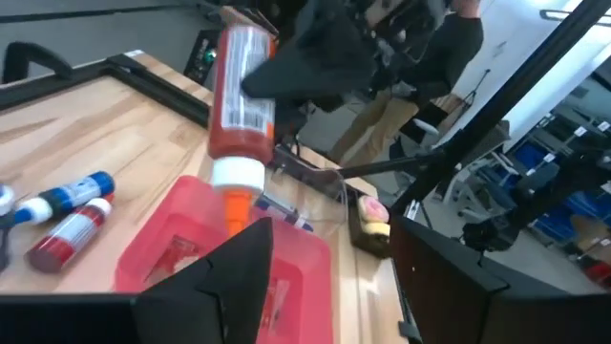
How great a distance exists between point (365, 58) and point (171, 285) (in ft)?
0.546

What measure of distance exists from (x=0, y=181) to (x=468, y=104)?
17.253ft

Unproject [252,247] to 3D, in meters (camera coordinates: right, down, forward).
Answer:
(-0.014, 0.018, 0.079)

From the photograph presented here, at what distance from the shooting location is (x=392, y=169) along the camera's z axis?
71.3cm

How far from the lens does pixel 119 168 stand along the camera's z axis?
481 mm

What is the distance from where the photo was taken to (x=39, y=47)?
520 millimetres

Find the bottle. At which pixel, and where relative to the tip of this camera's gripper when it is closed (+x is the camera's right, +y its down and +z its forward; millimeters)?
[242,105], offset (-42, -54, 45)

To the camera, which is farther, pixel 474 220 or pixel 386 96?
pixel 474 220

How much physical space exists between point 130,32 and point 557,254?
21.302 ft

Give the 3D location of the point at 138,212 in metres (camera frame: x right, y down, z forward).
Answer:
(-0.241, 0.054, 0.439)

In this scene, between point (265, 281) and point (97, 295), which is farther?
point (265, 281)

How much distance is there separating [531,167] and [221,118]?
5.415 metres

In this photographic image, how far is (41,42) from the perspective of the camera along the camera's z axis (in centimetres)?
214.4

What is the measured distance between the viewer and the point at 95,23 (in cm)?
279.0

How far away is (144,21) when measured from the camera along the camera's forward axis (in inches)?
134.41

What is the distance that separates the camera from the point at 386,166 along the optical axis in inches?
28.06

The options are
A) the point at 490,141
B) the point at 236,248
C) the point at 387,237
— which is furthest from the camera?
the point at 490,141

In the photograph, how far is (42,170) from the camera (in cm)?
40.8
